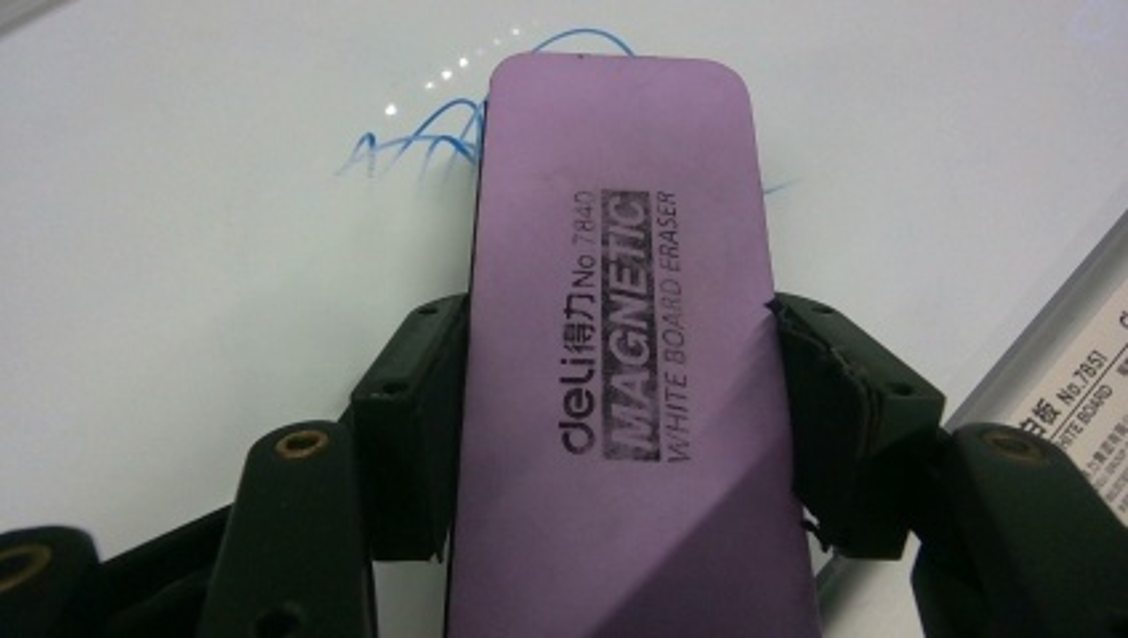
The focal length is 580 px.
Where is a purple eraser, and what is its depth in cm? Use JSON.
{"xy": [629, 532], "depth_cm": 7.4}
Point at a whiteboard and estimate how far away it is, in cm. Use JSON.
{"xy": [232, 235], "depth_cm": 13.5}
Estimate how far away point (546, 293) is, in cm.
8.6
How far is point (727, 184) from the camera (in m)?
0.09
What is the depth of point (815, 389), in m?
0.07
